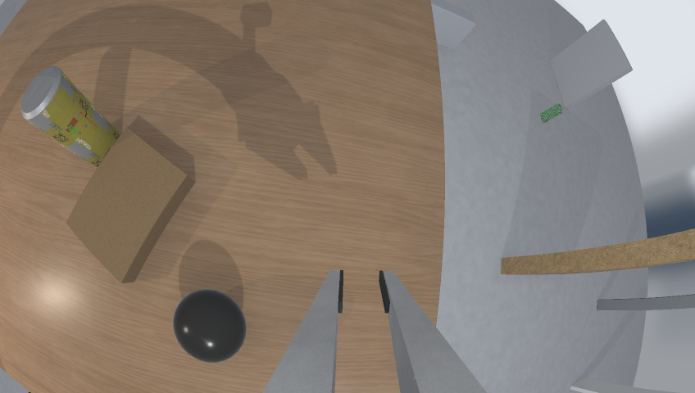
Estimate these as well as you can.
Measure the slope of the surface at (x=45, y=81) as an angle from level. 0 deg
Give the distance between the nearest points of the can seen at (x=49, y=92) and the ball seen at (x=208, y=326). 0.18 metres
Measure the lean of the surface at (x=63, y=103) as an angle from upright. 0 deg
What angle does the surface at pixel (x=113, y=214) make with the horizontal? 0 deg
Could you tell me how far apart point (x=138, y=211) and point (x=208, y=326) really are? 0.13 metres
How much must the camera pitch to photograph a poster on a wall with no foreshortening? 71 deg
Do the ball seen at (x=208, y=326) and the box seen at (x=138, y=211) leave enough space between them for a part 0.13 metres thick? no
